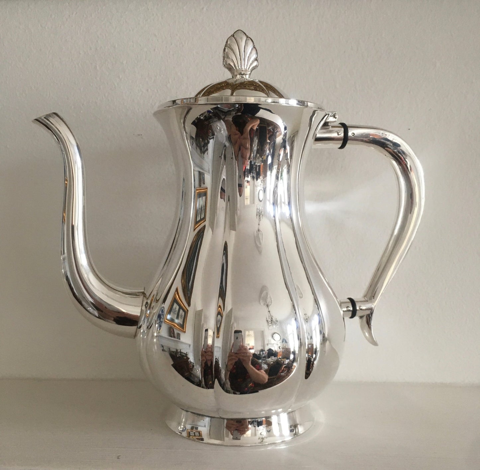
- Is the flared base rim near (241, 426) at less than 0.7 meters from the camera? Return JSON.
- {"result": true}
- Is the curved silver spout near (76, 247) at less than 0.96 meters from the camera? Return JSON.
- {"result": true}
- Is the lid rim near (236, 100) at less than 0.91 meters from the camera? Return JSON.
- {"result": true}
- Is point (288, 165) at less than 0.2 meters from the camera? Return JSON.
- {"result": false}
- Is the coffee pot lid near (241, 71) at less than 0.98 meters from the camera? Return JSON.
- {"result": true}
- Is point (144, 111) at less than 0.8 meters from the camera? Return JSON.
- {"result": true}
